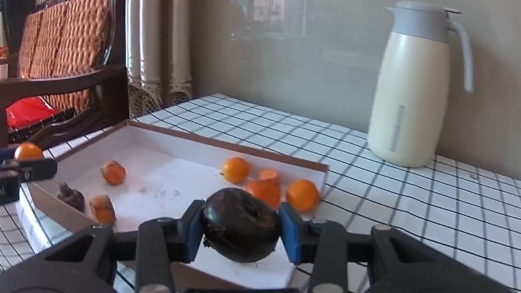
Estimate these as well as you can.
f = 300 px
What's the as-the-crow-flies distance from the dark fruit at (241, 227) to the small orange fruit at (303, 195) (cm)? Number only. 22.2
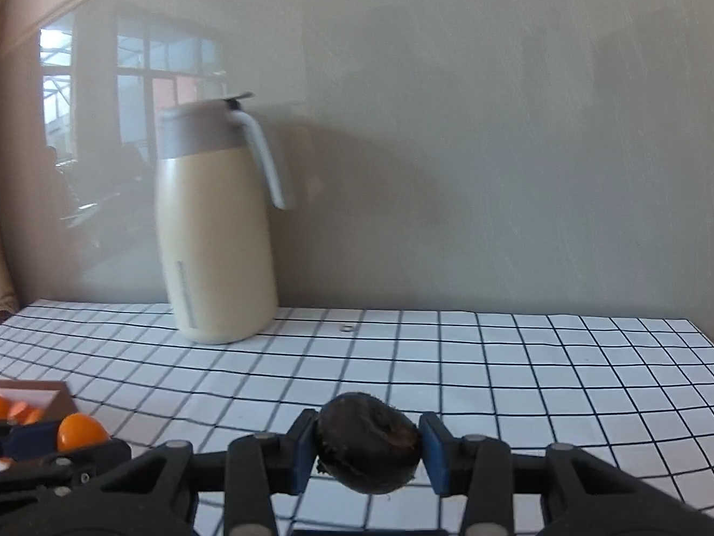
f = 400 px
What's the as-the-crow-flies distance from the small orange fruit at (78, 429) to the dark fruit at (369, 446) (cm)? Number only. 15.0
